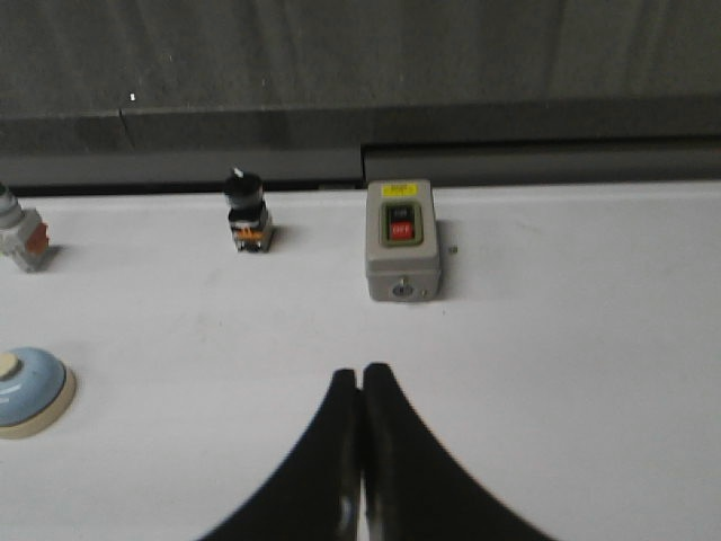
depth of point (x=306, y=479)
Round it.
About 0.07m.
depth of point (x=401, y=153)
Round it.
About 0.55m.
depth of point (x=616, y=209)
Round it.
About 0.52m.
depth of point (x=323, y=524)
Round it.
About 0.06m.
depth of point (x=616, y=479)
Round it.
About 0.34m.
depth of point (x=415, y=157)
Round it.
About 0.55m.
